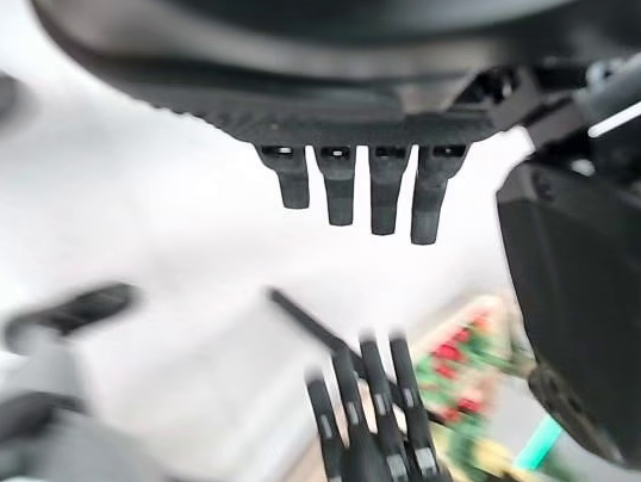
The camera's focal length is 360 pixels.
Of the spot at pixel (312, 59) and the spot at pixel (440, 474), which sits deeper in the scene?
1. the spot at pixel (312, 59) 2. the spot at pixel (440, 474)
2. the spot at pixel (440, 474)
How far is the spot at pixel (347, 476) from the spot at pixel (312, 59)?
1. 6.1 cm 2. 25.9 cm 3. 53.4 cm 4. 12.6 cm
2. 25.9 cm
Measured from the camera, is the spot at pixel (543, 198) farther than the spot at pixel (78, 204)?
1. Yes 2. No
2. No
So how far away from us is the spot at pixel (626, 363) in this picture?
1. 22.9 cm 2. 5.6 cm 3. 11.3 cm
2. 5.6 cm
